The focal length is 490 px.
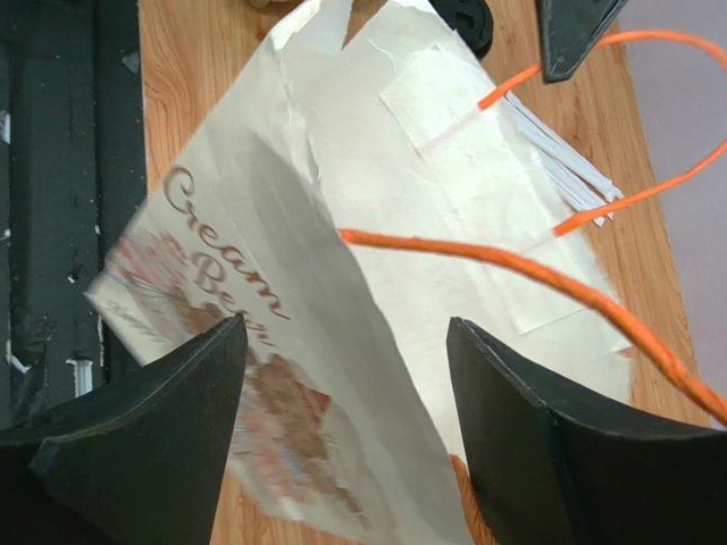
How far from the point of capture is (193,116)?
444 millimetres

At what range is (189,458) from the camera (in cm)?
9.6

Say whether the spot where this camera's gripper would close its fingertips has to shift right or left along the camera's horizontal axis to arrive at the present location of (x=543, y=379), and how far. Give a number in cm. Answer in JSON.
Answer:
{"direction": "right", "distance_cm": 4.0}

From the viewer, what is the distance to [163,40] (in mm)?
444

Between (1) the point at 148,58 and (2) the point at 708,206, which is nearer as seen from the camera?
(1) the point at 148,58

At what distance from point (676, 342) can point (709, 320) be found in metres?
0.05

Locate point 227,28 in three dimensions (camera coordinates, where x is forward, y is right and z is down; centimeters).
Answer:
(47.5, -13.4, -24.1)

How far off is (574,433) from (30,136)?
1.463 feet

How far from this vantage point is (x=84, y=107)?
40.0 centimetres

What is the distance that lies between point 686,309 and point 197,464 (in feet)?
2.57

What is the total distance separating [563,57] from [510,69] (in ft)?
1.48

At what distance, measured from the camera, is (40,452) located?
0.167 feet

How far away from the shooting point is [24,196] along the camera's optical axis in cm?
36.7

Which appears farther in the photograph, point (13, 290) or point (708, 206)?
point (708, 206)

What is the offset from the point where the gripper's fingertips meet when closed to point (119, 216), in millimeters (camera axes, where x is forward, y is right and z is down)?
(255, -200, -64)

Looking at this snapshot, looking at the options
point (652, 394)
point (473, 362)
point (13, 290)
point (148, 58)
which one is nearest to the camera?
point (473, 362)

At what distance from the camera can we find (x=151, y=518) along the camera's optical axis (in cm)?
7.9

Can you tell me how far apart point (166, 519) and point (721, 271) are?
77.8 centimetres

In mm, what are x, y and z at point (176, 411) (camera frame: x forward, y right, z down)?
(89, -35, 26)

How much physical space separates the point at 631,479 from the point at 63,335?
40.5cm

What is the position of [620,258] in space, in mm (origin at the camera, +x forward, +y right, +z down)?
(667, 346, -19)

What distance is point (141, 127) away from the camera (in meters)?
0.43

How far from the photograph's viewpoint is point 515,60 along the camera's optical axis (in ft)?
2.13

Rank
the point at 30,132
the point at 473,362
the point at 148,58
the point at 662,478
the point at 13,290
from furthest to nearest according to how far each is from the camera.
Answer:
the point at 148,58
the point at 30,132
the point at 13,290
the point at 473,362
the point at 662,478

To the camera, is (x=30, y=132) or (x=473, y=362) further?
(x=30, y=132)

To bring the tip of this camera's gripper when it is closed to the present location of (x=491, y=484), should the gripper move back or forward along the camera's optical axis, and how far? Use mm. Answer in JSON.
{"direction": "back", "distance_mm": 42}

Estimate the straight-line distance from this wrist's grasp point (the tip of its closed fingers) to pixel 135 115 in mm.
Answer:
374
